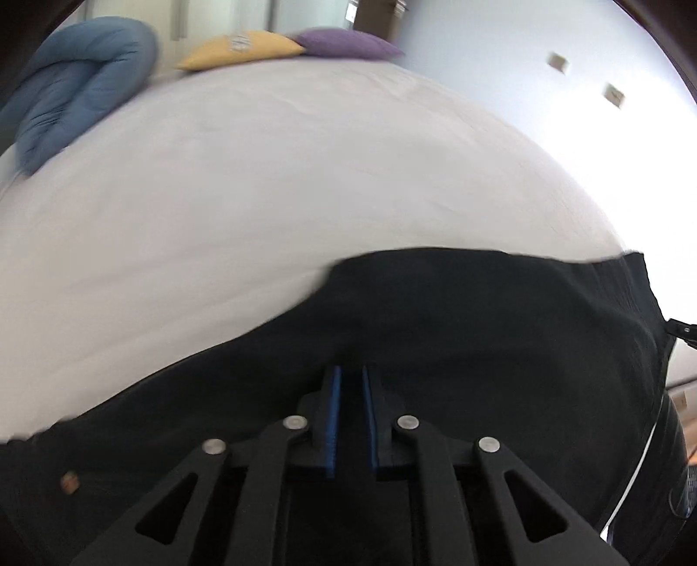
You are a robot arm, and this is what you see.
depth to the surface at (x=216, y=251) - 159 millimetres
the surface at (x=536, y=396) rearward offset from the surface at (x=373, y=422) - 35 millimetres
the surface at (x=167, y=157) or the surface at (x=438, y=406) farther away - the surface at (x=167, y=157)
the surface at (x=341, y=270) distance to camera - 156 millimetres
